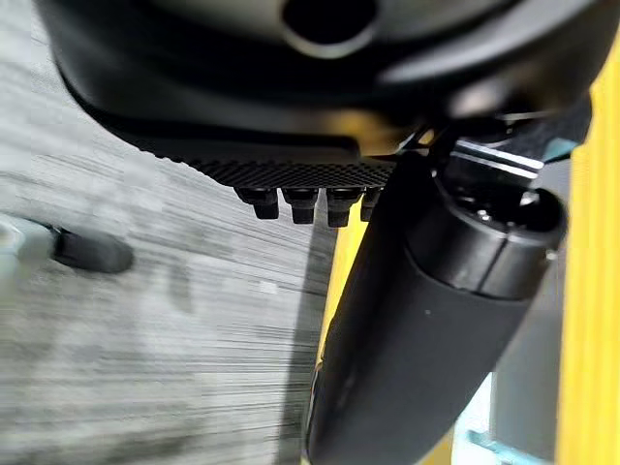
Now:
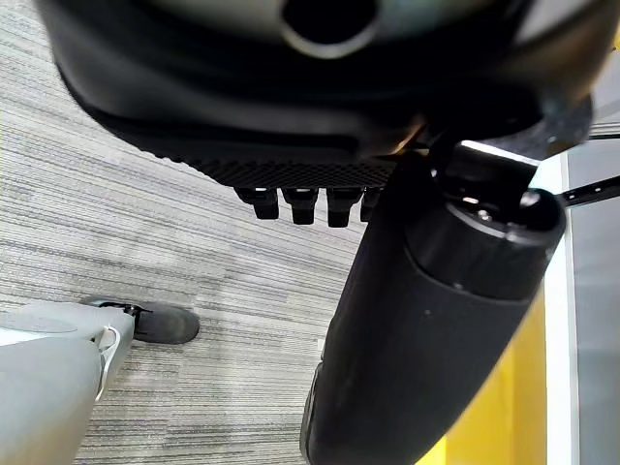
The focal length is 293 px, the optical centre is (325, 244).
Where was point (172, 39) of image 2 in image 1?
on the gripper
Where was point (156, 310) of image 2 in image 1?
[84, 235]
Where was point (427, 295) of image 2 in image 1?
on the gripper
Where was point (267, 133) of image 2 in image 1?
on the gripper
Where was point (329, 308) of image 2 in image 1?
[273, 253]
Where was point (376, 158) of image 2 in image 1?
on the gripper
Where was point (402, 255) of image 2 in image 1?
on the gripper
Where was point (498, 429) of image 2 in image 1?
hidden
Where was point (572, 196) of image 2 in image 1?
hidden
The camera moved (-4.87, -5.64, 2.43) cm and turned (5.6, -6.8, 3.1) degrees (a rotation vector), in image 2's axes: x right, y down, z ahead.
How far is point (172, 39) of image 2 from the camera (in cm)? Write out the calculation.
In image 1: it moves with the camera, so can't triangulate
Estimated depth: about 4.6 cm
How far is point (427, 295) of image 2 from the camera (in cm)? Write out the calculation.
In image 1: it moves with the camera, so can't triangulate
Estimated depth: about 6.8 cm
